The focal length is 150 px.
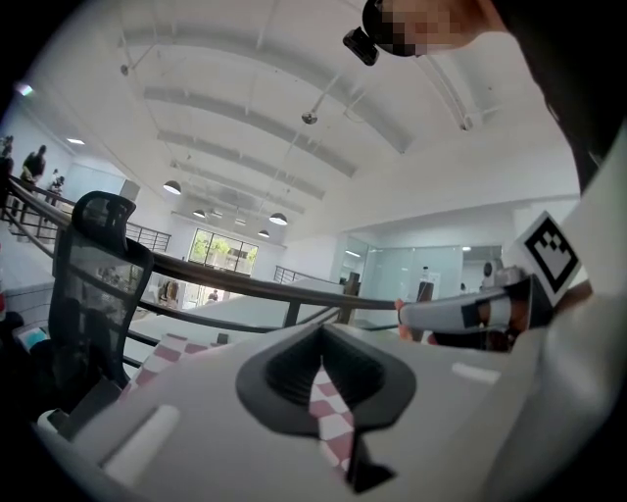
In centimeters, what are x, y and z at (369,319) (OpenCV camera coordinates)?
(146.0, 190.9, 377.9)

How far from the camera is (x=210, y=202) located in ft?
15.79

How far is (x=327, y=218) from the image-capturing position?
4138 millimetres

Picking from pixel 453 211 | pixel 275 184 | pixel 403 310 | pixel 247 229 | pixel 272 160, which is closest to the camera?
pixel 403 310

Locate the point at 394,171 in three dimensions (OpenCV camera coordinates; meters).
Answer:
(1.474, -1.526, 2.451)

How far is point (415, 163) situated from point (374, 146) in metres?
0.87

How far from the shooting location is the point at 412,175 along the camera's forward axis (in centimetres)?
209.6

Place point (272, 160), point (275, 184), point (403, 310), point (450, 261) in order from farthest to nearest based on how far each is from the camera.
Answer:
1. point (275, 184)
2. point (272, 160)
3. point (450, 261)
4. point (403, 310)

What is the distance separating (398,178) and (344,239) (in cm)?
199.8

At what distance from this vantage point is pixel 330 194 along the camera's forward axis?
4.26 meters

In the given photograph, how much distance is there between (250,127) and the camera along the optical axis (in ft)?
7.79

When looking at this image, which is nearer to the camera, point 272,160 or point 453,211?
point 453,211

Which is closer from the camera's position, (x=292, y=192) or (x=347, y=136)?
(x=347, y=136)

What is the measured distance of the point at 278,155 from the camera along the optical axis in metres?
3.15

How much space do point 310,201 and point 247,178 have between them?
211.3 centimetres

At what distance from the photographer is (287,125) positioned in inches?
93.88

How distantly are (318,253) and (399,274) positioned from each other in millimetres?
2326

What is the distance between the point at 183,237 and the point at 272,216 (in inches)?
154.97

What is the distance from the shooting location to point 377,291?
13.527 feet

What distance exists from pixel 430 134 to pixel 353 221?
2.25 m

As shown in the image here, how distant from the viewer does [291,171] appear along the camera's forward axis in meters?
3.66

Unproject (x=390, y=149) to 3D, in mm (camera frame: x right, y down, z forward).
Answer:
(1312, -1820, 2198)

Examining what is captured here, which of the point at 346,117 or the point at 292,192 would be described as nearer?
the point at 346,117
